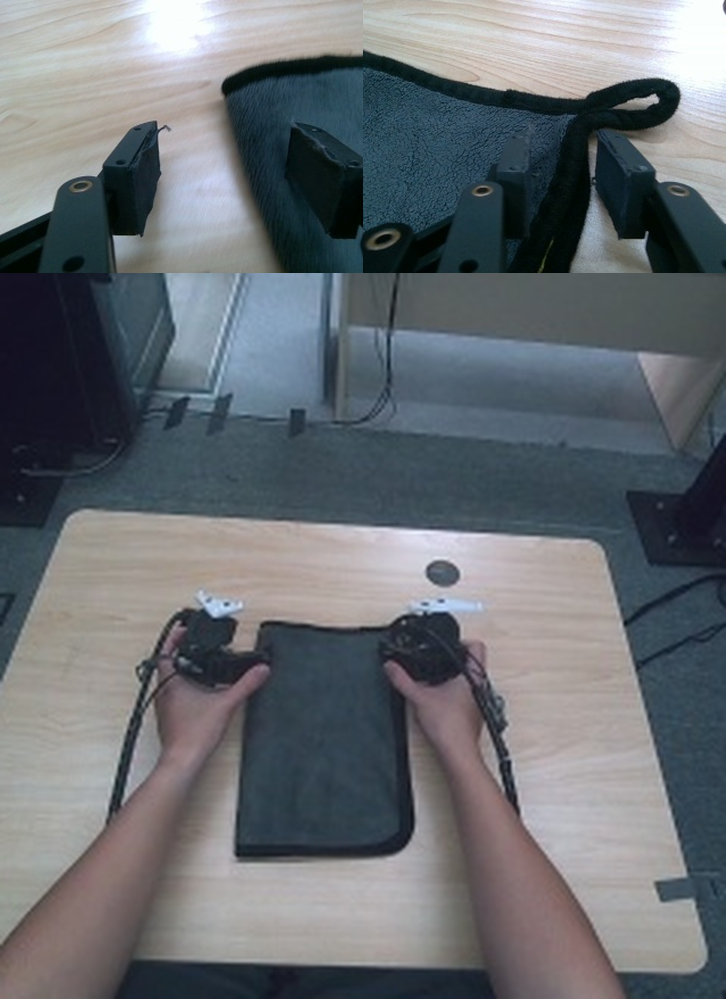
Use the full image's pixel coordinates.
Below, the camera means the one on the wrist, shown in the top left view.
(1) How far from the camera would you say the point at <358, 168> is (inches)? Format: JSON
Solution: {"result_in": 2.4}
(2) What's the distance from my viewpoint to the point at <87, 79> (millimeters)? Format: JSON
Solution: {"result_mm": 141}
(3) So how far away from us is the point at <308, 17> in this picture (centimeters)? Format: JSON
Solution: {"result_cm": 17.2}
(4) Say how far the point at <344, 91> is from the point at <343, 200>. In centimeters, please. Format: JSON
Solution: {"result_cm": 8.6}
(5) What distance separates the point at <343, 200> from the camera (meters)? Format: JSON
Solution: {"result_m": 0.065}
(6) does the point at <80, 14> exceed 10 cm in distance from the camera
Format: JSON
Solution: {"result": true}
